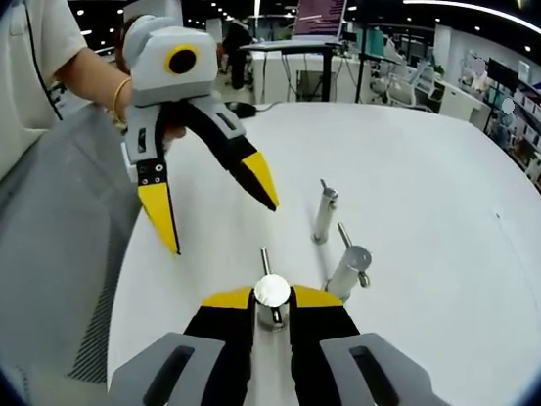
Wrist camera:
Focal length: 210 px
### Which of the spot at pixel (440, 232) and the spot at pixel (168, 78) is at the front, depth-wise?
spot at pixel (168, 78)

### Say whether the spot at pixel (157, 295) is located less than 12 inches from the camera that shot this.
yes

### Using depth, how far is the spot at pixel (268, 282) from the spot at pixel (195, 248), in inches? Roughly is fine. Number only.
5

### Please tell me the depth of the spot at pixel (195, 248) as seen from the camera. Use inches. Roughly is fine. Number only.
8

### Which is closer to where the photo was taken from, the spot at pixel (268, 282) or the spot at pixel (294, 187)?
spot at pixel (268, 282)

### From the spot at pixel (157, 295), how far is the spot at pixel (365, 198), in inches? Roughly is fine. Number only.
11

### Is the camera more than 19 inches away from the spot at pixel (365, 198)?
no

